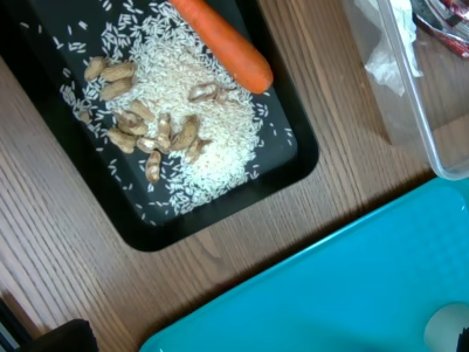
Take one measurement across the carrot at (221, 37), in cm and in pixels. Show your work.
True size: about 2.4 cm
Endpoints: (210, 48), (232, 28)
Size in pixels = sqrt((232 - 210)^2 + (48 - 28)^2) = 30 px
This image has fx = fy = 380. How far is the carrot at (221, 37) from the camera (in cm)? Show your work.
Distance = focal length * true size / size in pixels = 380 * 2.4 / 30 = 30.4 cm
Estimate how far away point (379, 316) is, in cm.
43.8
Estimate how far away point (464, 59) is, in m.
0.367
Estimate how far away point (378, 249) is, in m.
0.412
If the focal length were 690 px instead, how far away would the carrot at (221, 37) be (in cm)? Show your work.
Distance = focal length * true size / size in pixels = 690 * 2.4 / 30 = 55.2 cm
